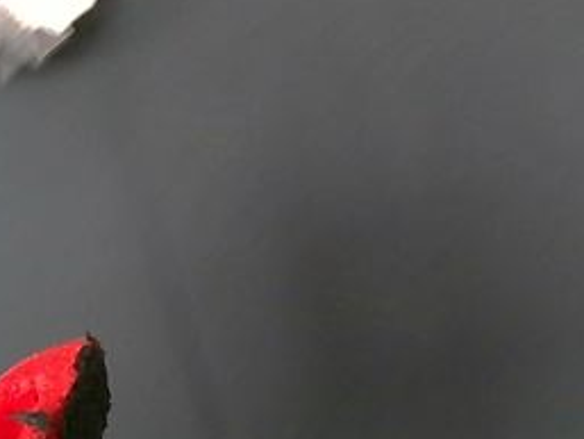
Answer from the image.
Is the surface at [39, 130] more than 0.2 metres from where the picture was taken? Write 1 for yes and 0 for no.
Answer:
1
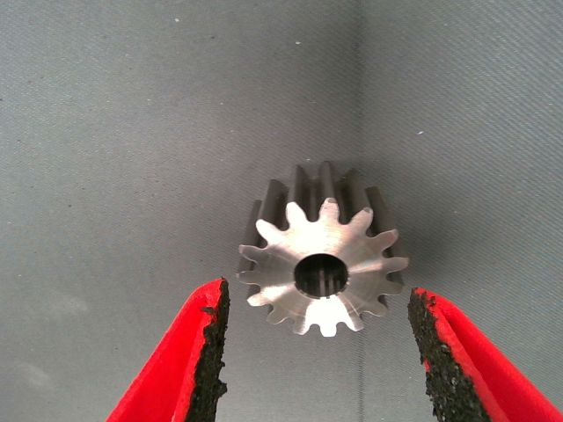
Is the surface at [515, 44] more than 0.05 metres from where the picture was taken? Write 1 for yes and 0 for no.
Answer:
1
